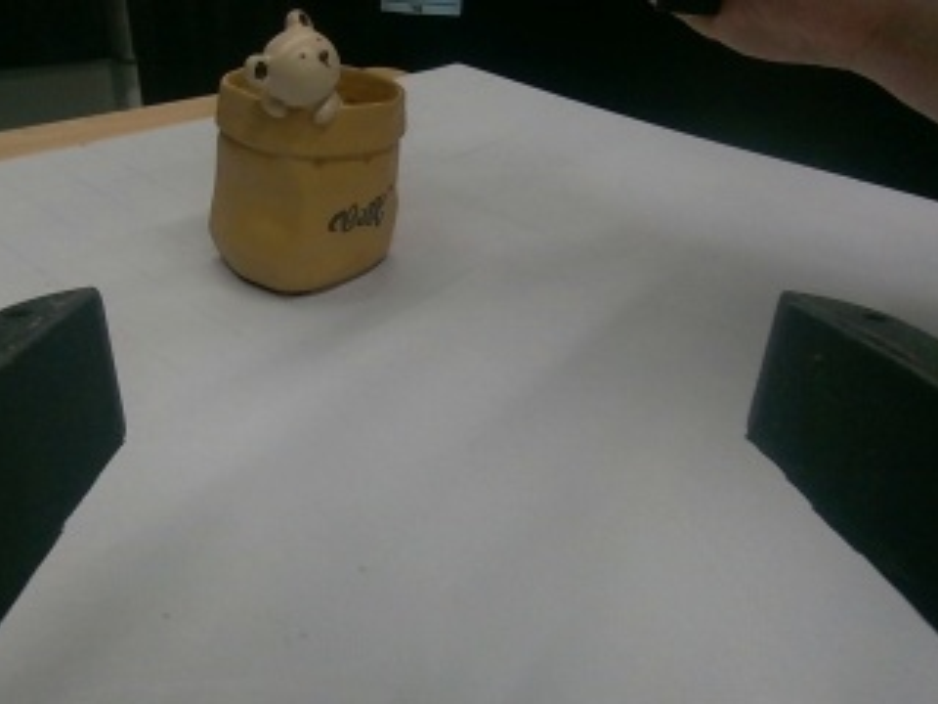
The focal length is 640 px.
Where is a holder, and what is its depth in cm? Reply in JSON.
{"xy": [306, 177], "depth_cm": 24.3}
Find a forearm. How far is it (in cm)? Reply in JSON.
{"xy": [898, 60], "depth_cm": 22.2}
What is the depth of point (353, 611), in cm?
15.9
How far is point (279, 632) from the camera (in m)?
0.15
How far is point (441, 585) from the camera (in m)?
0.17
